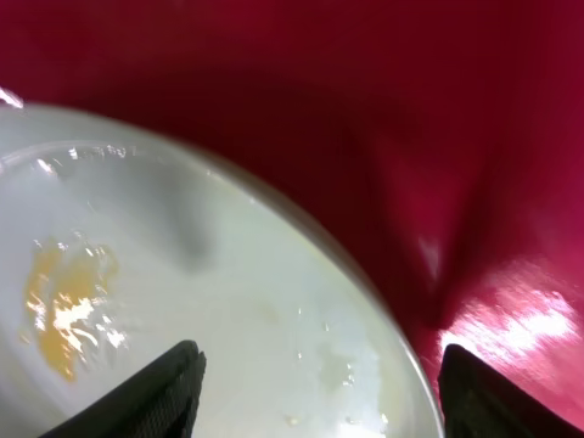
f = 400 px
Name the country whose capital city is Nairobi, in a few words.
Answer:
Kenya
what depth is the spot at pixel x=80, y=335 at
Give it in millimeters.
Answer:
It's roughly 152 millimeters from the lens.
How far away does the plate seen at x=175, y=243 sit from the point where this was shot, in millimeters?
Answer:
That's 120 millimeters.
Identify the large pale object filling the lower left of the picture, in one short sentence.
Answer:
It is a whitish plate or shallow dish with a rounded rim.
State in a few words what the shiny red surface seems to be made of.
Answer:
Glossy plastic or vinyl, perhaps
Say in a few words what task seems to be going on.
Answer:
Possibly clearing or cleaning a dirty dish
